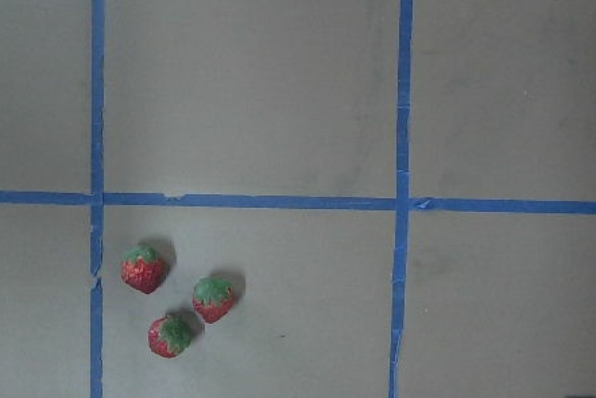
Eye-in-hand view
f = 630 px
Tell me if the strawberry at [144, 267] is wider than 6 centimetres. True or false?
false
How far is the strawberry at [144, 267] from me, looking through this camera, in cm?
47.8
